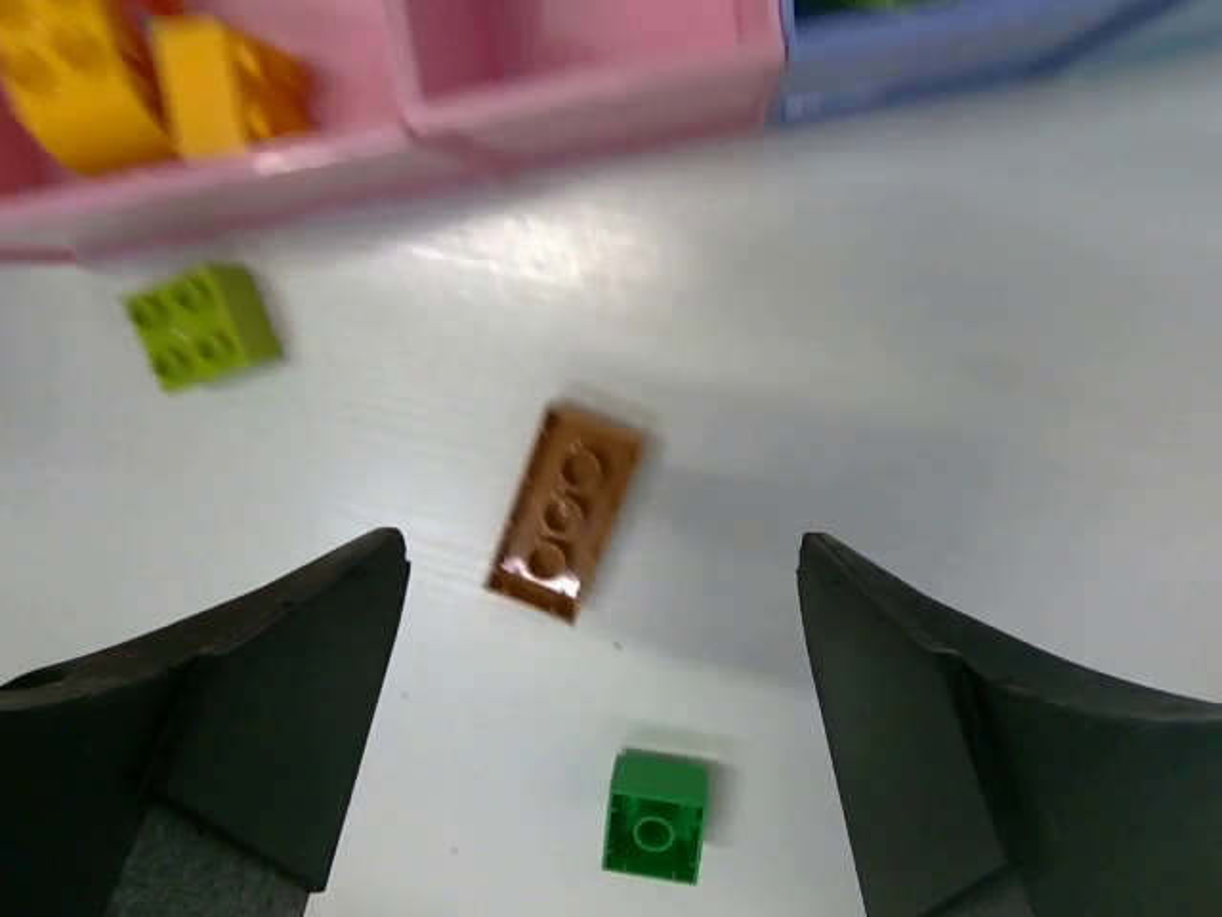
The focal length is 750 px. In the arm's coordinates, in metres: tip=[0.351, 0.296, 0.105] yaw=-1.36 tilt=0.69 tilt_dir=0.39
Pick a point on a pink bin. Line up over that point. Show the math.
Pink bin: at (524, 62)
Where the gripper would land: (651, 461)
Gap right in the image ≈ -0.036 m
Gap up in the image ≈ 0.114 m
Image right, in the arm's axes = (cos(yaw), sin(yaw)) = (cos(-1.36), sin(-1.36)) = (0.209, -0.978)
Image up, in the arm's axes = (-sin(yaw), cos(yaw)) = (0.978, 0.209)
Move = gap right × image right + gap up × image up = -0.036 × (0.209, -0.978) + 0.114 × (0.978, 0.209) = (0.104, 0.059) m
New position = tip + move = (0.351, 0.296) + (0.104, 0.059) = (0.455, 0.355) m
Distance to move = √(0.104² + 0.059²) = 0.120 m
Lined up before moving (within 0.02 m)? 0.120 ≥ 0.02, so no
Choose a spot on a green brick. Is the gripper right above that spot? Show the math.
Green brick: at (201, 323)
Where the gripper would land: (651, 461)
Gap right in the image ≈ -0.132 m
Gap up in the image ≈ 0.043 m
Image right, in the arm's axes = (cos(yaw), sin(yaw)) = (cos(-1.36), sin(-1.36)) = (0.209, -0.978)
Image up, in the arm's axes = (-sin(yaw), cos(yaw)) = (0.978, 0.209)
Move = gap right × image right + gap up × image up = -0.132 × (0.209, -0.978) + 0.043 × (0.978, 0.209) = (0.014, 0.138) m
New position = tip + move = (0.351, 0.296) + (0.014, 0.138) = (0.365, 0.434) m
Distance to move = √(0.014² + 0.138²) = 0.139 m
Lined up (within 0.02 m)? 0.139 ≥ 0.02, so no
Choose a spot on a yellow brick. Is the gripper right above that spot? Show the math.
Yellow brick: at (235, 94)
Where the gripper would land: (651, 461)
Gap right in the image ≈ -0.102 m
Gap up in the image ≈ 0.101 m
Image right, in the arm's axes = (cos(yaw), sin(yaw)) = (cos(-1.36), sin(-1.36)) = (0.209, -0.978)
Image up, in the arm's axes = (-sin(yaw), cos(yaw)) = (0.978, 0.209)
Move = gap right × image right + gap up × image up = -0.102 × (0.209, -0.978) + 0.101 × (0.978, 0.209) = (0.077, 0.121) m
New position = tip + move = (0.351, 0.296) + (0.077, 0.121) = (0.428, 0.417) m
Distance to move = √(0.077² + 0.121²) = 0.143 m
Lined up (within 0.02 m)? 0.143 ≥ 0.02, so no
